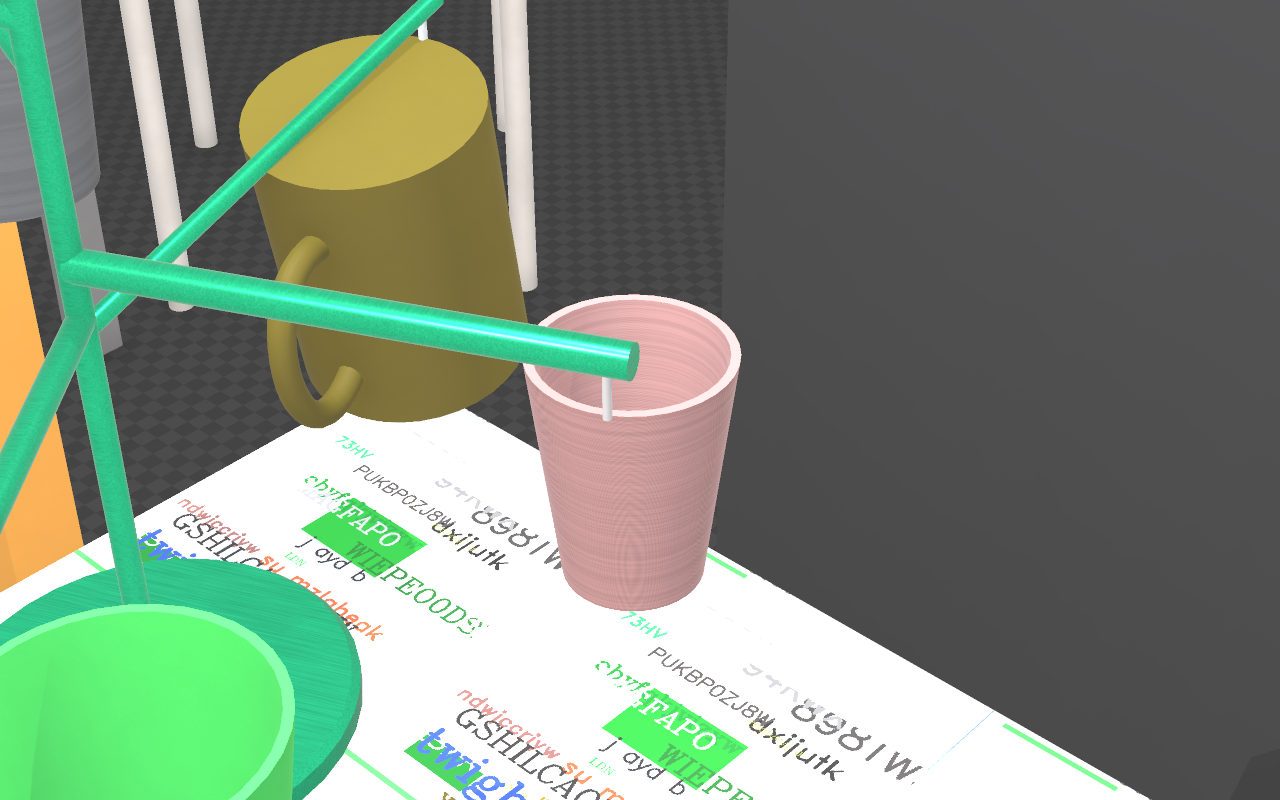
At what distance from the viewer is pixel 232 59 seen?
276.2 cm

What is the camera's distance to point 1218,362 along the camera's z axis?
89.2cm

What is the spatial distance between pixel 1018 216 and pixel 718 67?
1838 millimetres

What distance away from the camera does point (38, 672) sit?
0.534m

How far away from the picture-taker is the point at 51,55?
2.351 feet

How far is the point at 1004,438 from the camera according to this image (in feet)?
3.287

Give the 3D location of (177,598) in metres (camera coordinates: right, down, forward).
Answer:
(-0.173, 0.074, 0.763)

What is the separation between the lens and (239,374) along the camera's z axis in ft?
7.043

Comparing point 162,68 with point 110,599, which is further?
point 162,68

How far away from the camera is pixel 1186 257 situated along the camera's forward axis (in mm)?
880

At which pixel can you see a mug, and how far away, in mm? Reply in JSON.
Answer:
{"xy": [386, 226], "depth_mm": 679}

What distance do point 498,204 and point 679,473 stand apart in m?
0.152

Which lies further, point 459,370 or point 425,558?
point 425,558

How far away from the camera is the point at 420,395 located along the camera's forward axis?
73.6 centimetres

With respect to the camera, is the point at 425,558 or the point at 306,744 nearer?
the point at 306,744

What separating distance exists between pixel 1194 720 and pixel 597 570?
0.471 metres

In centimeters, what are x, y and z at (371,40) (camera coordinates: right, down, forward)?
(-9.5, -12.7, 72.4)

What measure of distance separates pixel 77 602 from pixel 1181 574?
0.506 m
